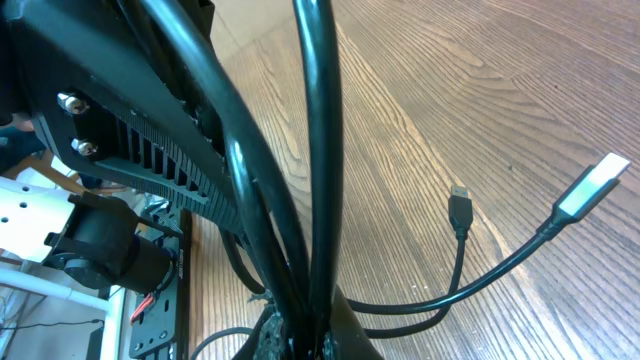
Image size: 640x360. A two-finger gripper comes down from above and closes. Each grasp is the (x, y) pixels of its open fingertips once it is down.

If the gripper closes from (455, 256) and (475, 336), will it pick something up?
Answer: Yes

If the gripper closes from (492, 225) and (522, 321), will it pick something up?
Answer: No

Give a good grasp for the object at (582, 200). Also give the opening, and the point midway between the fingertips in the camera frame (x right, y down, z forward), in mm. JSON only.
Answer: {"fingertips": [[442, 285], [453, 332]], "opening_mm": 28, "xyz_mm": [81, 80, 200]}

